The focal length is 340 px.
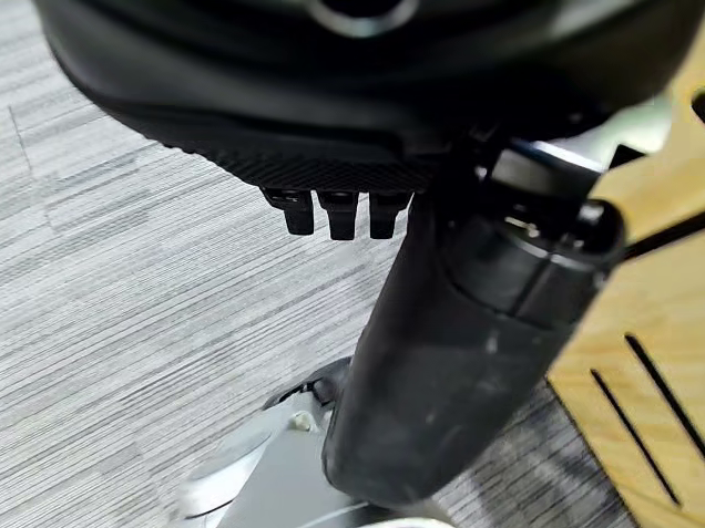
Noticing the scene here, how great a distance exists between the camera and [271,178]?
8.5 cm

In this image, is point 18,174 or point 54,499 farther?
point 18,174

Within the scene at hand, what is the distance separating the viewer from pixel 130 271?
0.624 metres

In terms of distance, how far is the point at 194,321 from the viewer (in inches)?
23.61

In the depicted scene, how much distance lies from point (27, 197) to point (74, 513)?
0.557 metres

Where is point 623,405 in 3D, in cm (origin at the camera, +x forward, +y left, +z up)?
(38.0, -32.6, -17.0)

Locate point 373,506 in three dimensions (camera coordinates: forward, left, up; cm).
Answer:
(12.6, -0.8, -9.4)

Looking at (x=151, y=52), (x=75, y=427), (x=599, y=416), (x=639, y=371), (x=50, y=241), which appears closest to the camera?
(x=151, y=52)

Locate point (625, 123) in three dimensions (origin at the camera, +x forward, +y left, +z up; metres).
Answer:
(0.049, -0.041, 0.021)

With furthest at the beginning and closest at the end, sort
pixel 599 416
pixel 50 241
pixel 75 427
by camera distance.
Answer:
pixel 50 241, pixel 75 427, pixel 599 416

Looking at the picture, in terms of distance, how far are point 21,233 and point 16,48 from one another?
47.8 cm

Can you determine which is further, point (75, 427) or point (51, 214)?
point (51, 214)

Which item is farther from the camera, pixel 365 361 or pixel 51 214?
pixel 51 214

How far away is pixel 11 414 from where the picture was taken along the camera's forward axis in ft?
1.749

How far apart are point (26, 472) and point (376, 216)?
70.7 cm

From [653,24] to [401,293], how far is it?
5.3 centimetres

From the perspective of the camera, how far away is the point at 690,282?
0.839 ft

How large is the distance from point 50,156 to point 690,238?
3.212 ft

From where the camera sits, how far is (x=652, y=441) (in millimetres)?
363

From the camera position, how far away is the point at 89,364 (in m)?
0.566

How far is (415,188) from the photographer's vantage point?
8.2cm

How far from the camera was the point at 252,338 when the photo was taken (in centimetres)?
59.4

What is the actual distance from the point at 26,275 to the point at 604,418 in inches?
37.09
